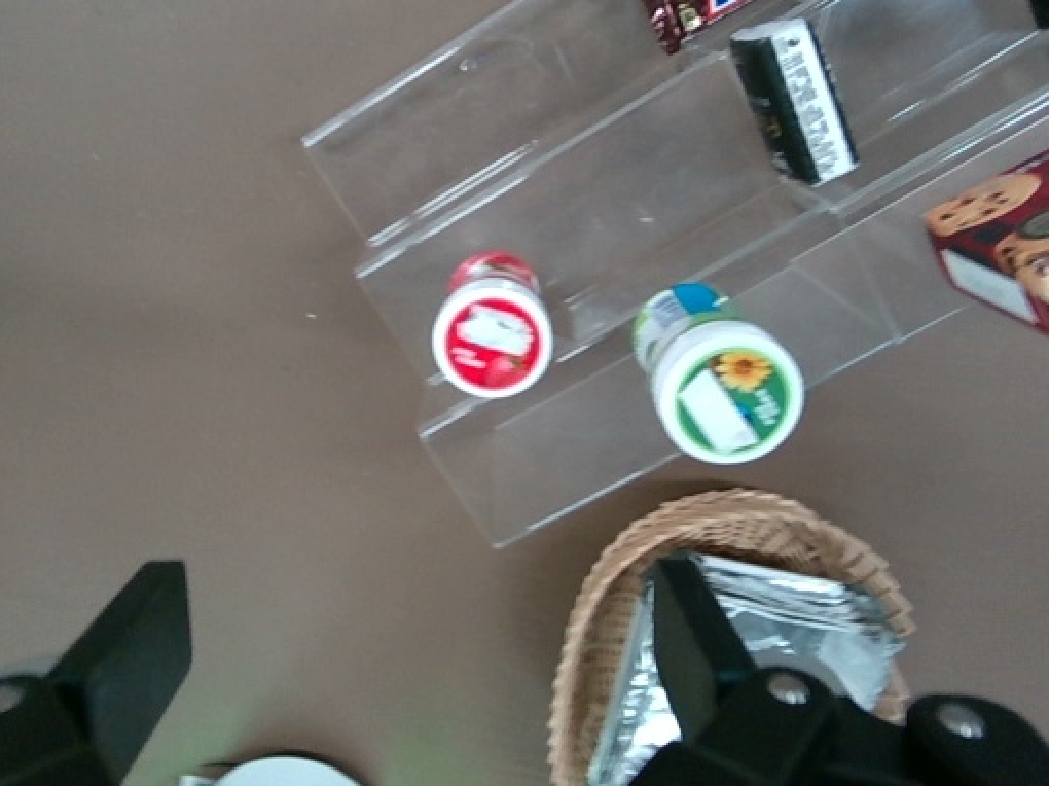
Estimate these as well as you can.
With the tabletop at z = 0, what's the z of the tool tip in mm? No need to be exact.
The tips are 382mm up.
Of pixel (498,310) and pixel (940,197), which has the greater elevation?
It's pixel (498,310).
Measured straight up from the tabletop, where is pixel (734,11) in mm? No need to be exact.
It's 30mm up.
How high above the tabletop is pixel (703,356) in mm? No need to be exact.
Its height is 231mm.
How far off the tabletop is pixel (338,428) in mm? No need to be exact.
Its height is 0mm.
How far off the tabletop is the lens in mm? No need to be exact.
It's 517mm up.
